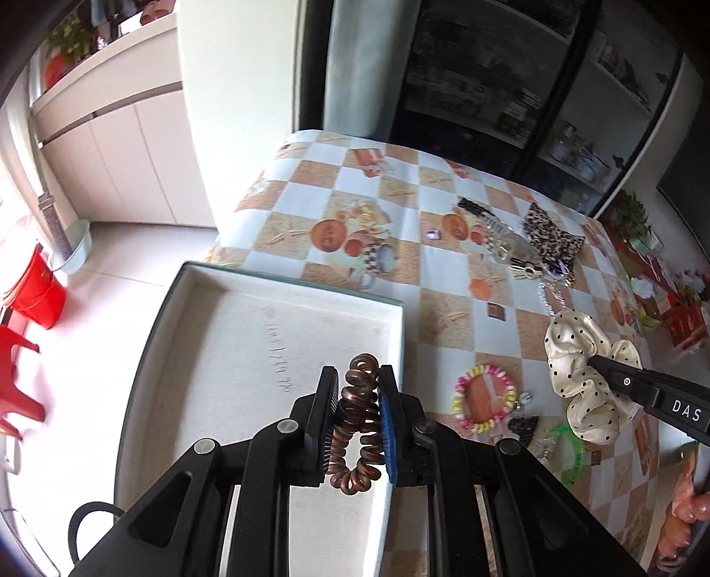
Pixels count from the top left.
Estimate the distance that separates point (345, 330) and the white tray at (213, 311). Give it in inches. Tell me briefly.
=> Going straight from point (345, 330) to the white tray at (213, 311) covers 5.1 inches.
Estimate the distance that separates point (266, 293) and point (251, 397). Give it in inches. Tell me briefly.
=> Going straight from point (266, 293) to point (251, 397) covers 3.8 inches.
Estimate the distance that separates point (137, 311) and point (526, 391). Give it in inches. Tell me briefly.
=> Going straight from point (137, 311) to point (526, 391) covers 45.5 inches.
